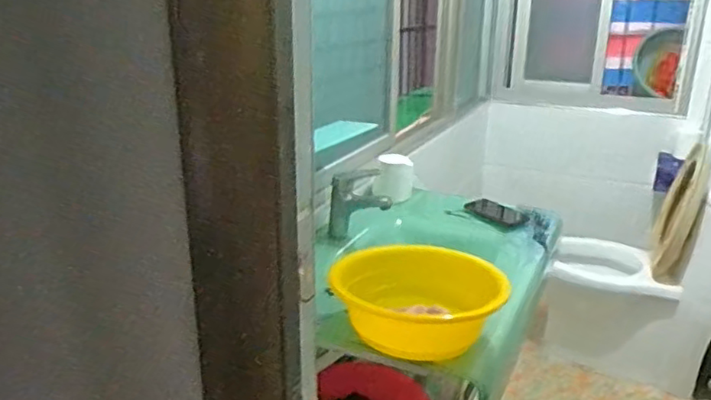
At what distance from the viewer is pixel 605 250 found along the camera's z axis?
225.2 cm

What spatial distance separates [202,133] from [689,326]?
82.57 inches

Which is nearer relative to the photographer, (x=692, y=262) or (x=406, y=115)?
(x=692, y=262)

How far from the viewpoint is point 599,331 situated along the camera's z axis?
229.3 centimetres

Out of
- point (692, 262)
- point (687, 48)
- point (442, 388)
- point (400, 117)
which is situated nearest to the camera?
point (442, 388)

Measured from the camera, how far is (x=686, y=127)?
2.429m

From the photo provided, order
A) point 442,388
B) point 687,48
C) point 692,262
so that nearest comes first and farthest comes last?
point 442,388
point 692,262
point 687,48

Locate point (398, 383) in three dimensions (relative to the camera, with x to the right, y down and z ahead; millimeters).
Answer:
(97, 412, 1370)

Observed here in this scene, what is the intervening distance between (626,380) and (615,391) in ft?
0.201

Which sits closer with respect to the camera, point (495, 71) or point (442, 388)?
point (442, 388)

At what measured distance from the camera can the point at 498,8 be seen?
8.608 feet

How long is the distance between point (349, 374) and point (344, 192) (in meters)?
0.393

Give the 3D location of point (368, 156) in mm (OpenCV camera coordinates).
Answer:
(35, -113, 1596)

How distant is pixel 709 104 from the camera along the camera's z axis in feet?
7.576

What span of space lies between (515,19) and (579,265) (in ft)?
3.604

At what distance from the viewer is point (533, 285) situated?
4.149 ft

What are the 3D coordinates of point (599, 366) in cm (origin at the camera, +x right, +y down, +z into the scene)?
(90.7, 62.0, 227.2)

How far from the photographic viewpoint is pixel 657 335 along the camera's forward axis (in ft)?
7.112

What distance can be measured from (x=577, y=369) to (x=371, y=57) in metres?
1.454

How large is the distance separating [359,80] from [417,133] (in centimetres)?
64.5

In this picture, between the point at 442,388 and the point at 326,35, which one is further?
the point at 326,35

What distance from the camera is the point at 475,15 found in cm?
260.6

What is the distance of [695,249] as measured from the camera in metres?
2.048
